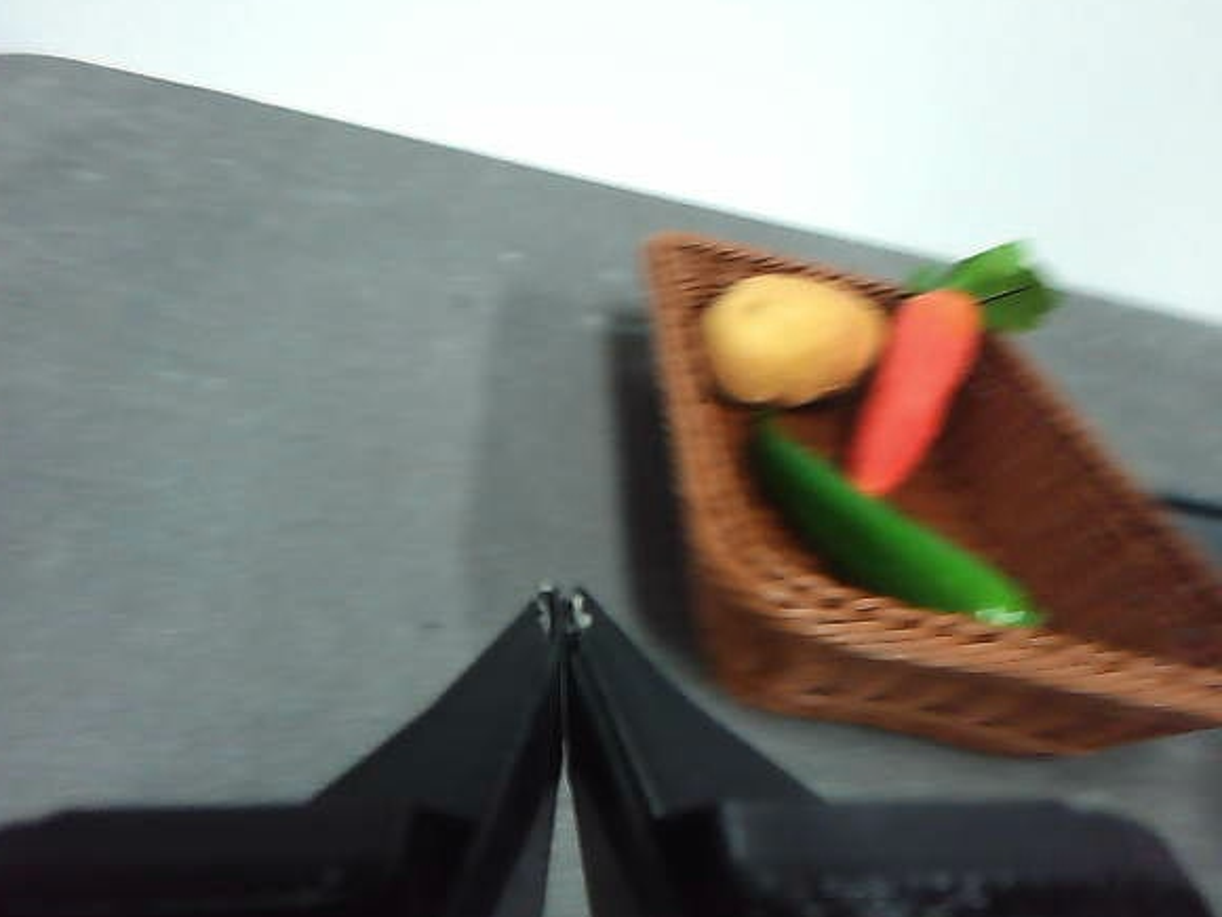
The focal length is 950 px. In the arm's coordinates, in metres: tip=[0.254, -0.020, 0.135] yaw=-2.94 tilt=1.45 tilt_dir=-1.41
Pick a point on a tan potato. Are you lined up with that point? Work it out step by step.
Tan potato: pixel (791, 334)
Where the gripper would land if it went straight down: below the image
Error right in the image ≈ 0.119 m
Error up in the image ≈ 0.293 m
Image right, in the arm's axes = (cos(yaw), sin(yaw)) = (cos(-2.94), sin(-2.94)) = (-0.980, -0.200)
Image up, in the arm's axes = (-sin(yaw), cos(yaw)) = (0.200, -0.980)
Move = error right · image right + error up · image up = 0.119 · (-0.980, -0.200) + 0.293 · (0.200, -0.980) = (-0.058, -0.311) m
Goal = tip + move = (0.254, -0.020) + (-0.058, -0.311) = (0.196, -0.331) m
Length of the move = √((-0.058)² + (-0.311)²) = 0.316 m
Lined up (within 0.02 m)? 0.316 ≥ 0.02, so no
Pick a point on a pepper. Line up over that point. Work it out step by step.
Pepper: pixel (883, 536)
Where the gripper would land if it went straight down: below the image
Error right in the image ≈ 0.140 m
Error up in the image ≈ 0.181 m
Image right, in the arm's axes = (cos(yaw), sin(yaw)) = (cos(-2.94), sin(-2.94)) = (-0.980, -0.200)
Image up, in the arm's axes = (-sin(yaw), cos(yaw)) = (0.200, -0.980)
Move = error right · image right + error up · image up = 0.140 · (-0.980, -0.200) + 0.181 · (0.200, -0.980) = (-0.101, -0.205) m
Goal = tip + move = (0.254, -0.020) + (-0.101, -0.205) = (0.153, -0.225) m
Length of the move = √((-0.101)² + (-0.205)²) = 0.229 m
Already lined up (within 0.02 m)? 0.229 ≥ 0.02, so no
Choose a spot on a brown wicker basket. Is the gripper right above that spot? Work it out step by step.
Brown wicker basket: pixel (822, 618)
Where the gripper would land if it went straight down: below the image
Error right in the image ≈ 0.086 m
Error up in the image ≈ 0.095 m
Image right, in the arm's axes = (cos(yaw), sin(yaw)) = (cos(-2.94), sin(-2.94)) = (-0.980, -0.200)
Image up, in the arm's axes = (-sin(yaw), cos(yaw)) = (0.200, -0.980)
Move = error right · image right + error up · image up = 0.086 · (-0.980, -0.200) + 0.095 · (0.200, -0.980) = (-0.065, -0.110) m
Goal = tip + move = (0.254, -0.020) + (-0.065, -0.110) = (0.189, -0.130) m
Length of the move = √((-0.065)² + (-0.110)²) = 0.128 m
Lined up (within 0.02 m)? 0.128 ≥ 0.02, so no
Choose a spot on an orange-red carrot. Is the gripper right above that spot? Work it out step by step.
Orange-red carrot: pixel (911, 391)
Where the gripper would land if it went straight down: below the image
Error right in the image ≈ 0.177 m
Error up in the image ≈ 0.283 m
Image right, in the arm's axes = (cos(yaw), sin(yaw)) = (cos(-2.94), sin(-2.94)) = (-0.980, -0.200)
Image up, in the arm's axes = (-sin(yaw), cos(yaw)) = (0.200, -0.980)
Move = error right · image right + error up · image up = 0.177 · (-0.980, -0.200) + 0.283 · (0.200, -0.980) = (-0.117, -0.313) m
Goal = tip + move = (0.254, -0.020) + (-0.117, -0.313) = (0.137, -0.333) m
Length of the move = √((-0.117)² + (-0.313)²) = 0.334 m
Lined up (within 0.02 m)? 0.334 ≥ 0.02, so no
